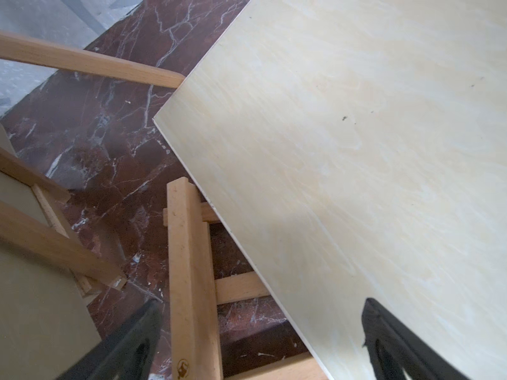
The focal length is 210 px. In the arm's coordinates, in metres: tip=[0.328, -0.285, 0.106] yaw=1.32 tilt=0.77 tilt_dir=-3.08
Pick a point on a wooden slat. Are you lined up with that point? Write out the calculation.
Wooden slat: pixel (81, 259)
Going straight down, the gripper lands at: (291, 282)
Offset right in the picture ≈ -0.189 m
Offset up in the picture ≈ 0.017 m
Picture right, in the arm's axes = (cos(yaw), sin(yaw)) = (cos(1.32), sin(1.32)) = (0.248, 0.969)
Picture up, in the arm's axes = (-sin(yaw), cos(yaw)) = (-0.969, 0.248)
Move = offset right × picture right + offset up × picture up = -0.189 × (0.248, 0.969) + 0.017 × (-0.969, 0.248) = (-0.063, -0.179) m
Goal = tip + move = (0.328, -0.285) + (-0.063, -0.179) = (0.265, -0.464) m
Length of the move = √((-0.063)² + (-0.179)²) = 0.190 m
Lined up (within 0.02 m)? 0.190 ≥ 0.02, so no
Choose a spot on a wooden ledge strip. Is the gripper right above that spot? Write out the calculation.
Wooden ledge strip: pixel (7, 161)
Going straight down, the gripper lands at: (291, 282)
Offset right in the picture ≈ -0.277 m
Offset up in the picture ≈ 0.107 m
Picture right, in the arm's axes = (cos(yaw), sin(yaw)) = (cos(1.32), sin(1.32)) = (0.248, 0.969)
Picture up, in the arm's axes = (-sin(yaw), cos(yaw)) = (-0.969, 0.248)
Move = offset right × picture right + offset up × picture up = -0.277 × (0.248, 0.969) + 0.107 × (-0.969, 0.248) = (-0.172, -0.242) m
Goal = tip + move = (0.328, -0.285) + (-0.172, -0.242) = (0.156, -0.527) m
Length of the move = √((-0.172)² + (-0.242)²) = 0.297 m
Lined up (within 0.02 m)? 0.297 ≥ 0.02, so no
